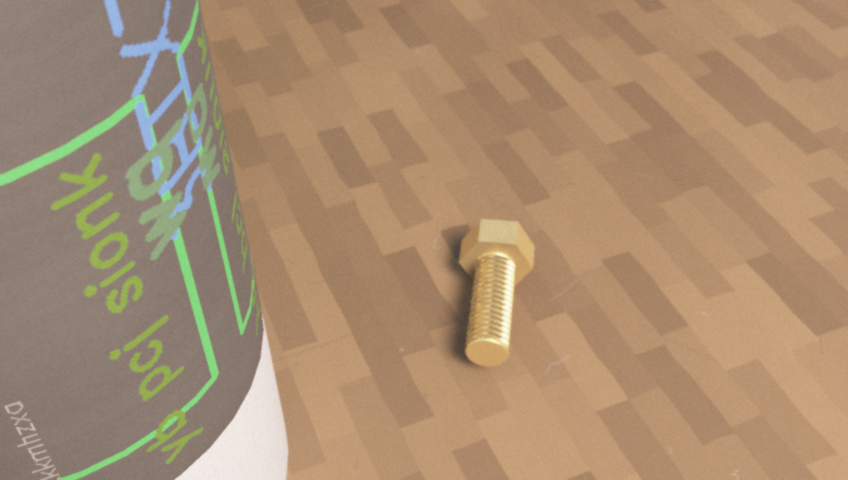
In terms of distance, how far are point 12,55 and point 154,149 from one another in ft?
0.083

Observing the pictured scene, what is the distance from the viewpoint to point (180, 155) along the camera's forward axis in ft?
0.414

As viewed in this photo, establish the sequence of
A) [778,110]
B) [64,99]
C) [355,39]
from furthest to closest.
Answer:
[355,39], [778,110], [64,99]

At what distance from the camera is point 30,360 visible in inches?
4.79

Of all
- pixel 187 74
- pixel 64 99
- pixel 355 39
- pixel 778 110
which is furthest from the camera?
pixel 355 39

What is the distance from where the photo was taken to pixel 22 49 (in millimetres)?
98

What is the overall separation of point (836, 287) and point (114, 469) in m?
0.176

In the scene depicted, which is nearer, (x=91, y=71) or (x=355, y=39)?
(x=91, y=71)

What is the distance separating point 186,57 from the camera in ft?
0.406

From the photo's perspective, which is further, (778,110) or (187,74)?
(778,110)

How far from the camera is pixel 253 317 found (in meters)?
0.166

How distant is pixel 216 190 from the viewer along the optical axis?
0.140 metres

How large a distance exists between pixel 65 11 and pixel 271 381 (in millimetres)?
99

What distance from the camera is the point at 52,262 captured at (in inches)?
4.51

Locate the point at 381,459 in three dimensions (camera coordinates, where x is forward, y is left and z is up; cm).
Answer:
(20.3, 0.9, -4.7)

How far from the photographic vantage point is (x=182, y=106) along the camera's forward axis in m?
0.124

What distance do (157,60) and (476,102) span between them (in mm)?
184

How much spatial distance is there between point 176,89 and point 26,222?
0.025 m

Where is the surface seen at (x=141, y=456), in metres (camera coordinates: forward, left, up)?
(0.146, 0.043, -0.033)

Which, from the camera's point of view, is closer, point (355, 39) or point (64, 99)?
point (64, 99)

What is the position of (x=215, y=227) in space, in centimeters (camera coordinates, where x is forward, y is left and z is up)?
(14.1, 3.1, 0.2)

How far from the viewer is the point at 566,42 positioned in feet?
1.033

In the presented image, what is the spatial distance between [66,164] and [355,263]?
0.138 m
